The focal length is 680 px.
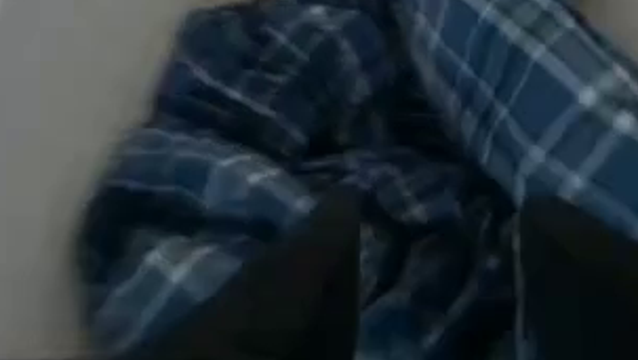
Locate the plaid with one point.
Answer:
[420, 146]

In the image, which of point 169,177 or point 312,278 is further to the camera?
point 169,177

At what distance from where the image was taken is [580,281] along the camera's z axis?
0.082 metres

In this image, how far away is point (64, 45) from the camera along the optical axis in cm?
37.5

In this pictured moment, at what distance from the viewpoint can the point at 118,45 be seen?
1.354 ft

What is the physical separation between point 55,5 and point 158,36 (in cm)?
8.7

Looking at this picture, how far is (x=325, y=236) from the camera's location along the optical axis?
90mm

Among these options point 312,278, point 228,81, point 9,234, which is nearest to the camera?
point 312,278

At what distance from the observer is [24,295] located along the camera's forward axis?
388 mm

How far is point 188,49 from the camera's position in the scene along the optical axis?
1.508 ft

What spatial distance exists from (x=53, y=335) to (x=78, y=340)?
0.90 inches

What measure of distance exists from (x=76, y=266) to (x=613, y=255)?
1.269 ft

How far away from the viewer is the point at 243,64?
452 millimetres

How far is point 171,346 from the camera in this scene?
0.065 metres

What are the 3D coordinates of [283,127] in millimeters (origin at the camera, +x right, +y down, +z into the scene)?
(-21, -33, 429)

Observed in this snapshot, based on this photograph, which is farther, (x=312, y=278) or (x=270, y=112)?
(x=270, y=112)

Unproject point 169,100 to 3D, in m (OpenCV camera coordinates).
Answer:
(-0.097, -0.053, 0.455)

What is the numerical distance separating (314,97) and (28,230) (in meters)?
0.178
